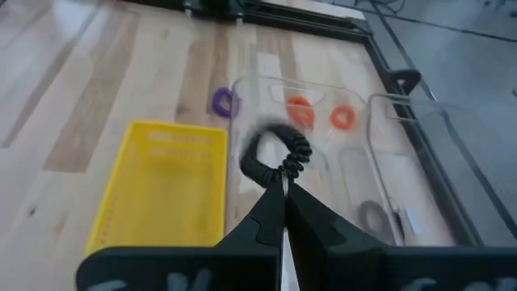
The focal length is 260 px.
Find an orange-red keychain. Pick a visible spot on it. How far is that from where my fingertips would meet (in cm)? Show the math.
Where the fingertips would meet: at (285, 192), depth ≈ 10.9 cm
Orange-red keychain: at (342, 110), depth ≈ 46.8 cm
Forward = object depth - fingertip depth = 46.8 - 10.9 = 35.9 cm
Right of the fingertips ≈ 13.7 cm
Down from the fingertips ≈ -8.5 cm
Total distance = √(forward² + right² + down²) = √(35.9² + 13.7² + (-8.5)²) = 39.4 cm
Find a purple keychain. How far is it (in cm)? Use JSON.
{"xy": [223, 92], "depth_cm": 43.2}
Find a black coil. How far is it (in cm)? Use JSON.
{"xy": [264, 175], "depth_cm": 12.8}
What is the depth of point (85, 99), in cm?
36.9
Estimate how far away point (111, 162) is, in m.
0.321
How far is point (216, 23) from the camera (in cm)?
55.4
